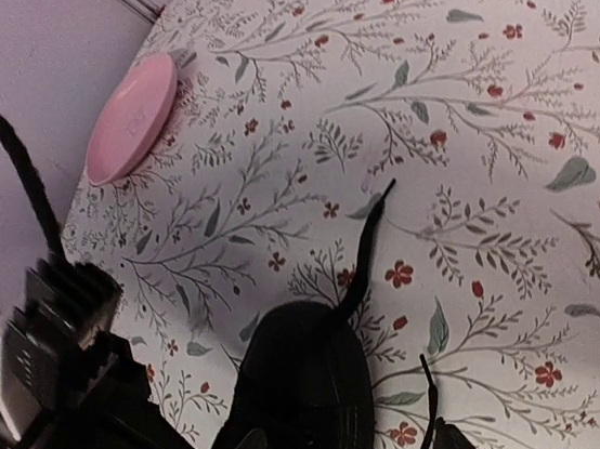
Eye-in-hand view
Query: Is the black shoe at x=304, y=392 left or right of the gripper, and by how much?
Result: Estimate: 2.3 centimetres left.
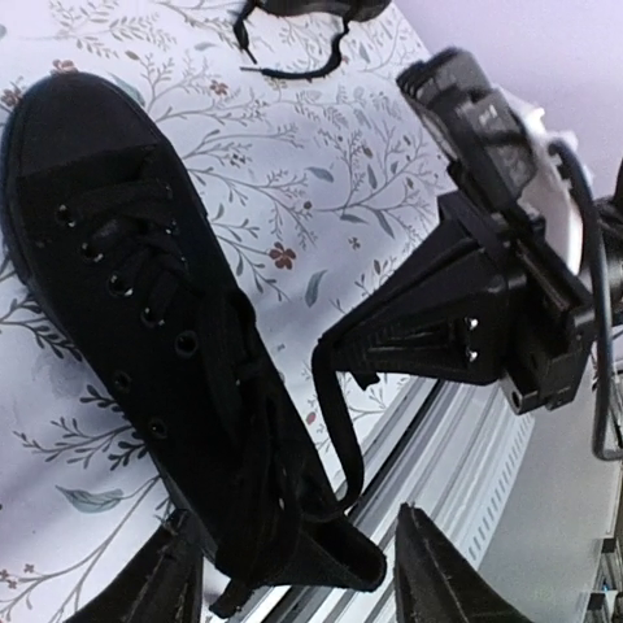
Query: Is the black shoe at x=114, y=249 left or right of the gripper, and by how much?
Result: Estimate: 6.6 centimetres left.
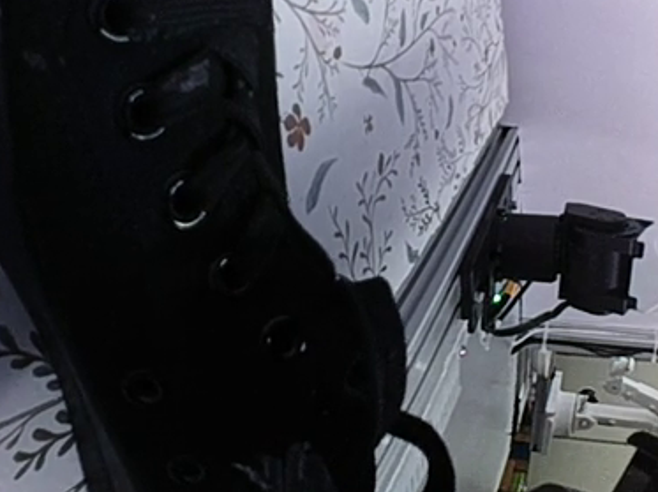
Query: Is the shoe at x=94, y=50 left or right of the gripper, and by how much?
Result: Estimate: 2.9 centimetres left.
